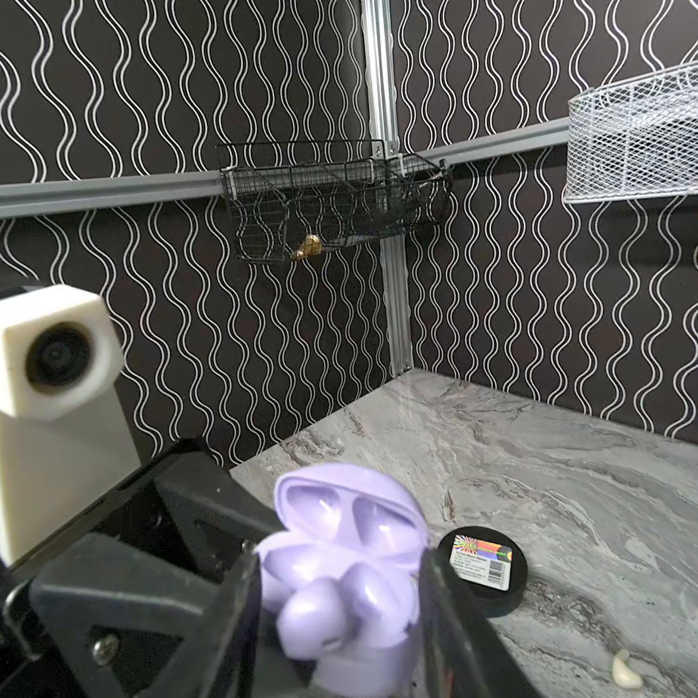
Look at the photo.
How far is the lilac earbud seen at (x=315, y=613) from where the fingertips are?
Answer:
0.5 inches
